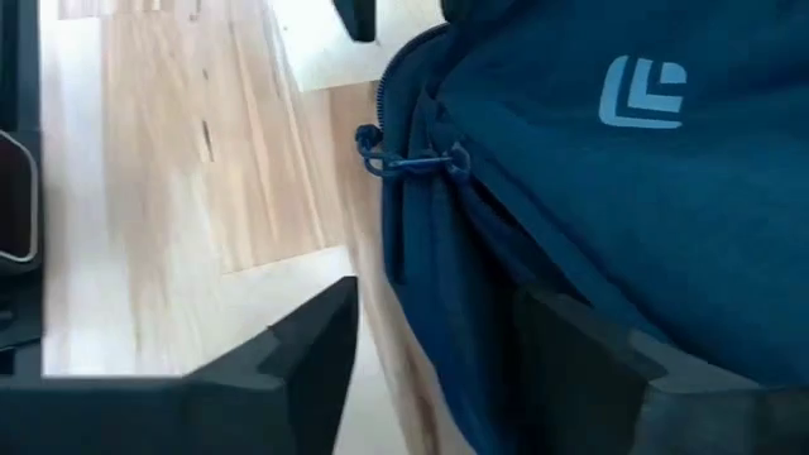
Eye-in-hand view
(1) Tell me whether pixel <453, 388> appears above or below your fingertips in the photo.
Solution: below
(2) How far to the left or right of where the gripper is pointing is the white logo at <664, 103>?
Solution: 7 cm right
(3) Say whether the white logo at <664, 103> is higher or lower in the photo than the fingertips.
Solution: higher
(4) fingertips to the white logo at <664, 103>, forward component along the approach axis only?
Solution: 3 cm
